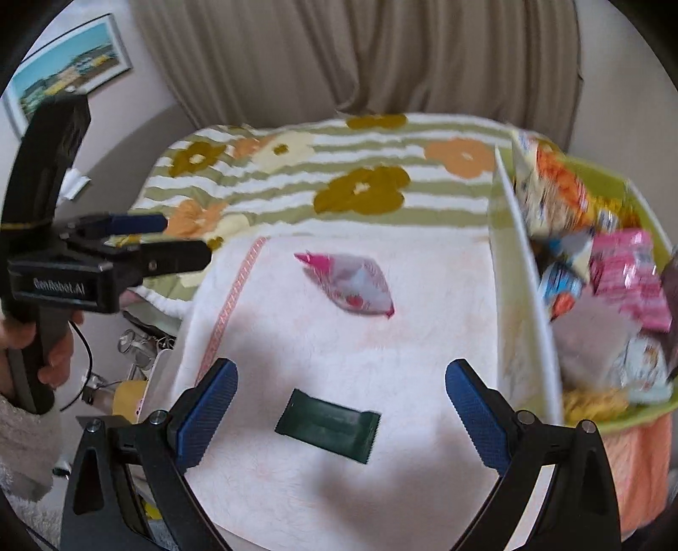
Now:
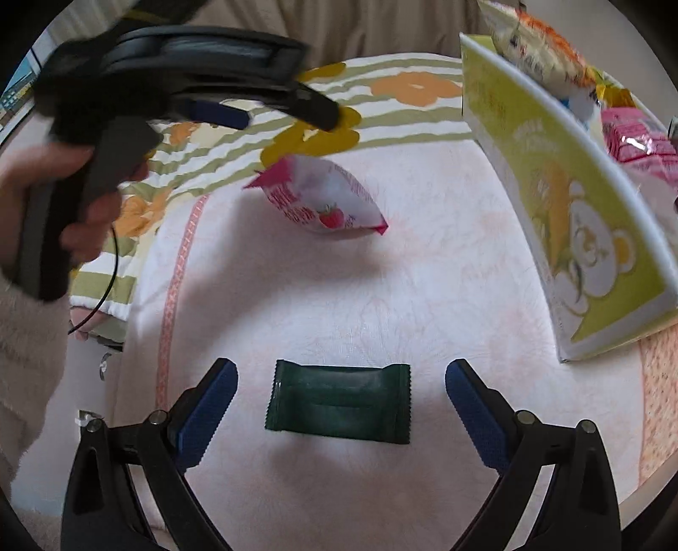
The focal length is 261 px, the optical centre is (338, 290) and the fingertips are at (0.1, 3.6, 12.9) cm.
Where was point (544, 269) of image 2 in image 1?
[501, 369]
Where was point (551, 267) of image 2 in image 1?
[503, 370]
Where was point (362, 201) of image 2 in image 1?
[379, 292]
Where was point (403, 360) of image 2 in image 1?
[377, 410]
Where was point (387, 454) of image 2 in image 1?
[352, 468]
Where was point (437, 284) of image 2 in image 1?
[416, 364]
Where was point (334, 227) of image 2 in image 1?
[355, 306]
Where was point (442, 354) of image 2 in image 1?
[404, 414]
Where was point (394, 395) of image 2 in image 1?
[365, 431]
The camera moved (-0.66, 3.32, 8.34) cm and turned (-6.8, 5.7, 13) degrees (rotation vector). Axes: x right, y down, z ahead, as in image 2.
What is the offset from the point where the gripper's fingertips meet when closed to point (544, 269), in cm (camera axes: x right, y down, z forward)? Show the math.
In image 1: (501, 369)
Lens distortion: too large to triangulate
Estimated depth ≈ 15.2 cm
Right of the camera ≈ 15.6 cm
Down from the camera ≈ -1.6 cm
From the fingertips = (right, down, depth) - fingertips = (15.6, -1.6, 15.2) - (0.1, 3.6, 12.9) = (15.5, -5.2, 2.3) cm
Between the fingers? no
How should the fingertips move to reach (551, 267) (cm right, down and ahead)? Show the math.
In image 1: (503, 370)
Lens distortion: too large to triangulate
Estimated depth ≈ 14.1 cm
Right of the camera ≈ 15.3 cm
Down from the camera ≈ -1.6 cm
From the fingertips = (right, down, depth) - fingertips = (15.3, -1.6, 14.1) - (0.1, 3.6, 12.9) = (15.2, -5.2, 1.2) cm
Between the fingers? no
